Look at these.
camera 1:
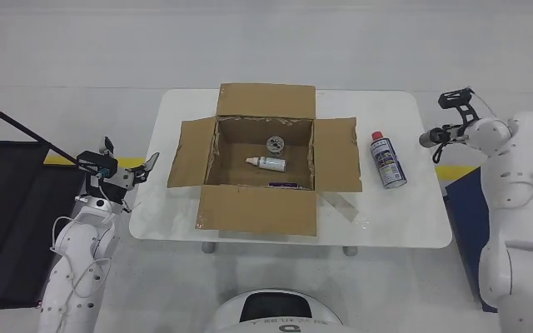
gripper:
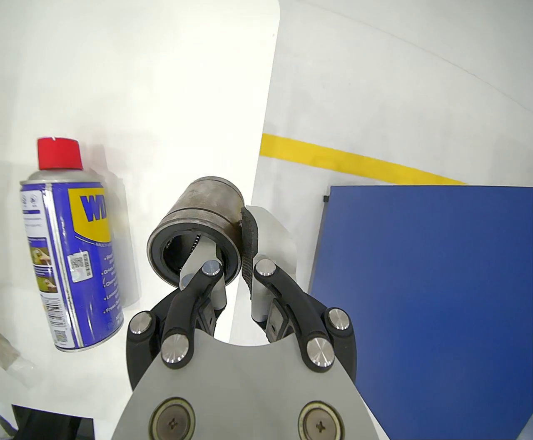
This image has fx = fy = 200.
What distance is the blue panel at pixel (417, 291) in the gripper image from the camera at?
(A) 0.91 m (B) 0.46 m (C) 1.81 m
B
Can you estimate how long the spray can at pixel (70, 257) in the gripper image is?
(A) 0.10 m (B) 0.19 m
B
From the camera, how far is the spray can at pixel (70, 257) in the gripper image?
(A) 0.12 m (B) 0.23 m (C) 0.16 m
C
